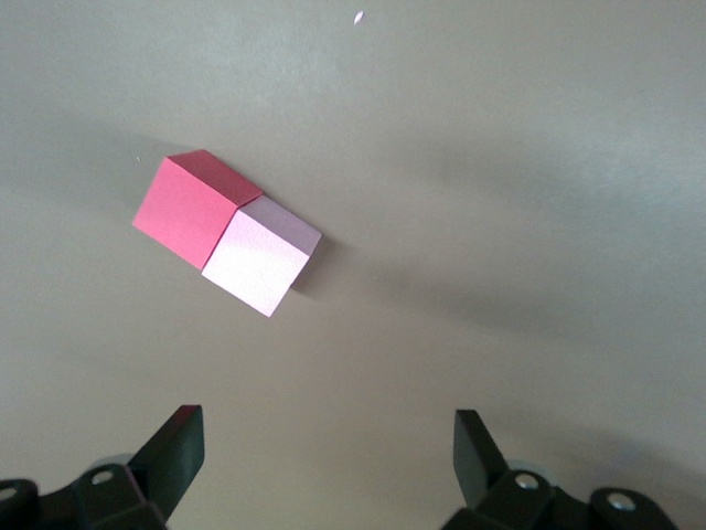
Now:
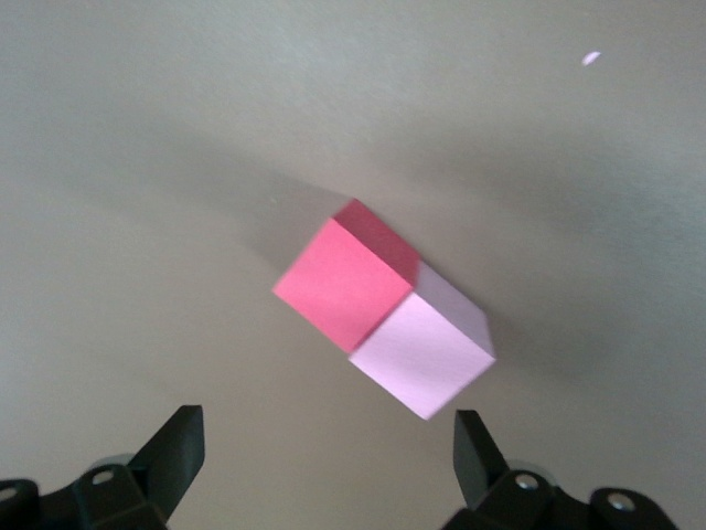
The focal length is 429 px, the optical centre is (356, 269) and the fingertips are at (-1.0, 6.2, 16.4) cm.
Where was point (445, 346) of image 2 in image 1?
[272, 251]
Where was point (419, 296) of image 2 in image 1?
[243, 212]
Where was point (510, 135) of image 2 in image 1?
[312, 83]
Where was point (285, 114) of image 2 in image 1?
[134, 83]
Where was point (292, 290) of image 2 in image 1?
[147, 221]
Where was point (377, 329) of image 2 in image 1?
[218, 244]
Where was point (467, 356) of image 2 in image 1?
[290, 257]
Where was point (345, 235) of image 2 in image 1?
[180, 170]
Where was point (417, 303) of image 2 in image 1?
[242, 217]
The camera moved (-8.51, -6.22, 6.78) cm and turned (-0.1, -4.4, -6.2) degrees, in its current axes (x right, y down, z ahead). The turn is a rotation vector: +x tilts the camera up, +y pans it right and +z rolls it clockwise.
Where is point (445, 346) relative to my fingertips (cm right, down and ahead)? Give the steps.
Same point in image 1: (272, 251)
Lens distortion: small
Without the rotation = (272, 251) rotated by (0.1, 4.4, 6.2) degrees = (308, 243)
Shift in x = 308 - 445 = -137 px
Pixels from centre = 308 - 356 = -48 px
Depth = (focal length * move right - pixels from centre * move ahead) / shift = (429 * (-8.51) - (-48) * 6.78) / (-137) = (-3650.79 - (-325.44)) / (-137) = -3325.35 / (-137) = 24.3 cm
Right of the camera = (x - centre x) * depth / focal length = (445 - 356) * 24.3 / 429 = 5.0 cm
Down from the camera = (y - centre y) * depth / focal length = (346 - 269) * 24.3 / 429 = 4.4 cm
From the fingertips = (right, down, depth) - fingertips = (5.0, 4.4, 24.3) - (-1.0, 6.2, 16.4) = (6.0, -1.8, 7.9) cm
Between the fingers? no
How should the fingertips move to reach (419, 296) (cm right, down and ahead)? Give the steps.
Same point in image 1: (243, 212)
Lens distortion: small
Without the rotation = (243, 212) rotated by (0.1, 4.4, 6.2) degrees = (284, 202)
Shift in x = 284 - 419 = -135 px
Pixels from centre = 284 - 356 = -72 px
Depth = (focal length * move right - pixels from centre * move ahead) / shift = (429 * (-8.51) - (-72) * 6.78) / (-135) = (-3650.79 - (-488.16)) / (-135) = -3162.63 / (-135) = 23.4 cm
Right of the camera = (x - centre x) * depth / focal length = (419 - 356) * 23.4 / 429 = 3.4 cm
Down from the camera = (y - centre y) * depth / focal length = (296 - 269) * 23.4 / 429 = 1.5 cm
From the fingertips = (right, down, depth) - fingertips = (3.4, 1.5, 23.4) - (-1.0, 6.2, 16.4) = (4.4, -4.7, 7.0) cm
Between the fingers? no
